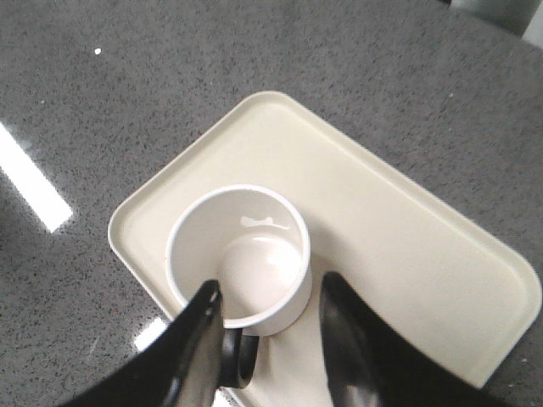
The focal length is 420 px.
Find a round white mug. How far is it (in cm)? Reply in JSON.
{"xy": [242, 236], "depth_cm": 34.5}
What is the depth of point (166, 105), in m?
0.45
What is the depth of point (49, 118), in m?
0.47
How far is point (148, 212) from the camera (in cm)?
39.0
